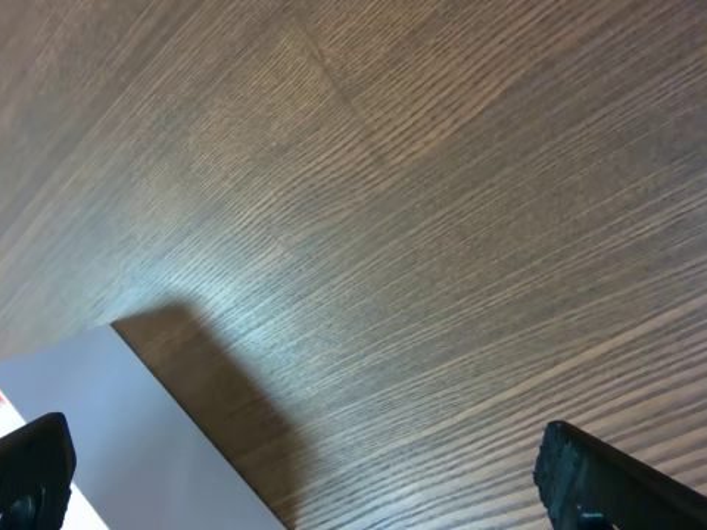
Operator: What depth would a depth sensor at the camera report for the point at (360, 295)?
Robot: ~26.3 centimetres
Operator: What depth would a depth sensor at the camera report for the point at (120, 56)?
Robot: ~28.8 centimetres
Operator: What depth would a depth sensor at the camera report for the point at (117, 315)?
Robot: ~32.0 centimetres
Operator: What depth would a depth sensor at the camera report for the point at (545, 374)?
Robot: ~24.0 centimetres
Operator: What depth would a depth sensor at the camera report for the point at (167, 352)?
Robot: ~31.1 centimetres
Operator: What depth would a depth sensor at the camera report for the point at (184, 256)?
Robot: ~29.5 centimetres
Operator: Can you estimate how far the point at (545, 374) is from the point at (117, 315)?
Robot: ~27.1 centimetres
Operator: How much distance separates the camera from the point at (678, 474)?
Robot: ~22.9 centimetres
